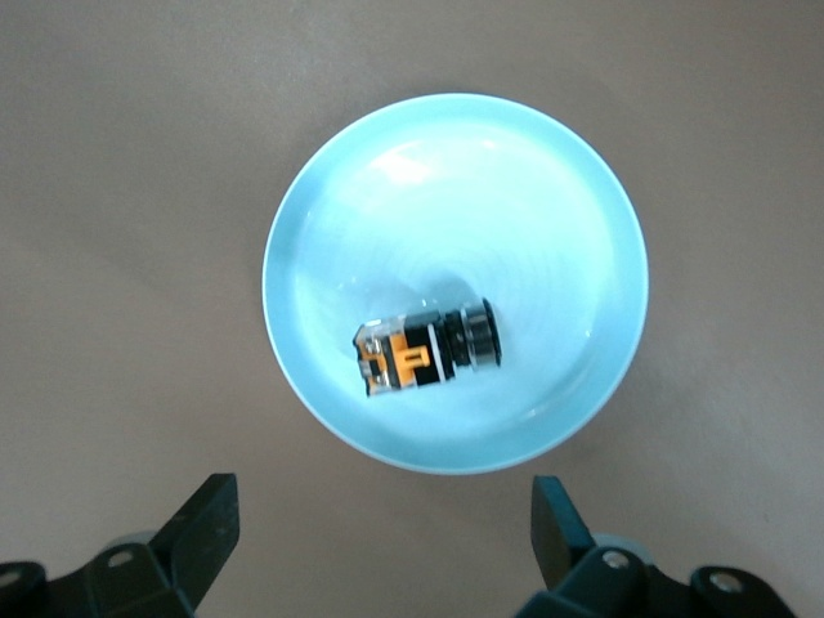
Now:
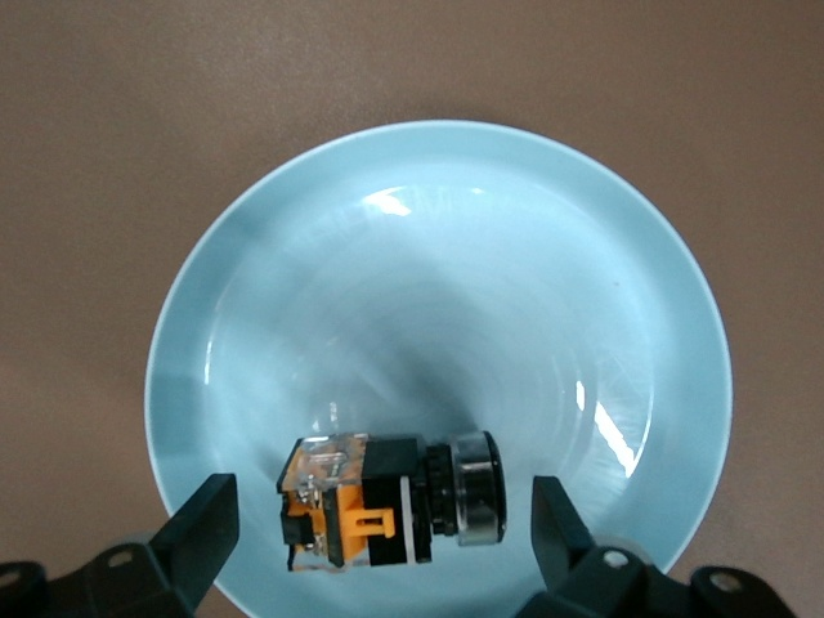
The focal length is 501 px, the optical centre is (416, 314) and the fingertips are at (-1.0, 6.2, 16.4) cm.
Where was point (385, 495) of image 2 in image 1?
[420, 339]
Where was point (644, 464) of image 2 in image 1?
[596, 322]
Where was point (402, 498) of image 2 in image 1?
[431, 339]
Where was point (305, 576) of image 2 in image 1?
[378, 398]
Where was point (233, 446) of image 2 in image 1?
[320, 336]
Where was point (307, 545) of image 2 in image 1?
[376, 378]
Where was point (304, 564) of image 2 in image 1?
[376, 391]
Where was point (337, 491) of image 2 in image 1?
[390, 339]
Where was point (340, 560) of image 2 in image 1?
[398, 385]
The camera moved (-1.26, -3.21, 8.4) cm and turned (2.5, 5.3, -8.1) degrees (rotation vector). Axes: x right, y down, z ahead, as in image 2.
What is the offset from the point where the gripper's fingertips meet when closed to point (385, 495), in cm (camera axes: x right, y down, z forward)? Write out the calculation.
Match in image 1: (420, 339)
Lens distortion: small
Without the rotation = (420, 339) rotated by (-2.5, -5.3, 8.1) degrees = (368, 358)
Shift in y = 358 - 495 = -137 px
Pixels from centre = 358 - 314 = 44 px
Depth = (focal length * move down - pixels from centre * move ahead) / shift = (501 * (-3.21) - 44 * 8.4) / (-137) = (-1608.21 - 369.6) / (-137) = -1977.81 / (-137) = 14.4 cm
Right of the camera = (x - centre x) * depth / focal length = (385 - 416) * 14.4 / 501 = -0.9 cm
Down from the camera = (y - centre y) * depth / focal length = (495 - 314) * 14.4 / 501 = 5.2 cm
From the fingertips = (right, down, depth) - fingertips = (-0.9, 5.2, 14.4) - (-1.0, 6.2, 16.4) = (0.1, -1.0, -2.0) cm
Between the fingers? maybe
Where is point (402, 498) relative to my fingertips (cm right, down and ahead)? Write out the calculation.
Match in image 1: (431, 339)
Lens distortion: small
Without the rotation = (431, 339) rotated by (-2.5, -5.3, 8.1) degrees = (379, 360)
Shift in y = 360 - 498 = -138 px
Pixels from centre = 360 - 314 = 46 px
Depth = (focal length * move down - pixels from centre * move ahead) / shift = (501 * (-3.21) - 46 * 8.4) / (-138) = (-1608.21 - 386.4) / (-138) = -1994.61 / (-138) = 14.5 cm
Right of the camera = (x - centre x) * depth / focal length = (402 - 416) * 14.5 / 501 = -0.4 cm
Down from the camera = (y - centre y) * depth / focal length = (498 - 314) * 14.5 / 501 = 5.3 cm
From the fingertips = (right, down, depth) - fingertips = (-0.4, 5.3, 14.5) - (-1.0, 6.2, 16.4) = (0.6, -0.9, -1.9) cm
Between the fingers? maybe
